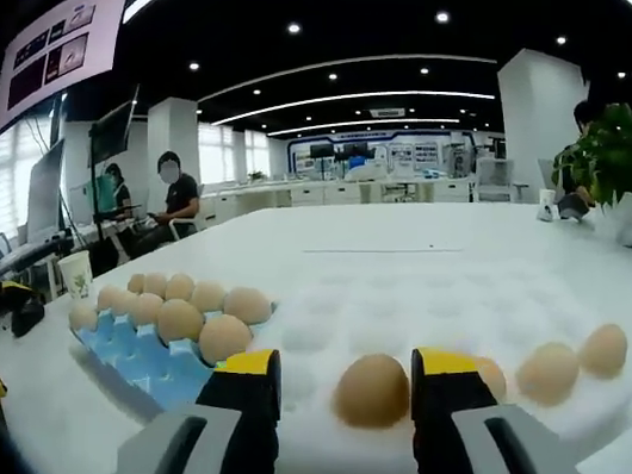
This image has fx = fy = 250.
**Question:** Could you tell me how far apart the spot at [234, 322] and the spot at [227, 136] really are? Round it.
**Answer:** 6.7m

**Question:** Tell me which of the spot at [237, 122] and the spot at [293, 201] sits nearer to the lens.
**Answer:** the spot at [293, 201]

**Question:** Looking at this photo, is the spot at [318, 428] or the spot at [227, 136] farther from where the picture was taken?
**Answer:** the spot at [227, 136]

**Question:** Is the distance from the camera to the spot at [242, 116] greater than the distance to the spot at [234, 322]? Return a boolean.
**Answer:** true

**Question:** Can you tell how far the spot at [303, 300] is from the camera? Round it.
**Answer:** 0.2m

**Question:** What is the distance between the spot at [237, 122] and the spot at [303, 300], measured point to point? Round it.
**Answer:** 6.6m

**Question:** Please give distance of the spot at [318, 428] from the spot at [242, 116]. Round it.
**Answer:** 6.2m

